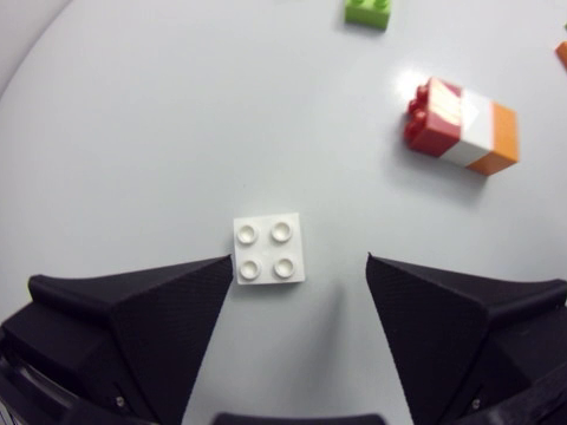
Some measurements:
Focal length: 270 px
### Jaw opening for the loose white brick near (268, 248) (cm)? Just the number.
3.1

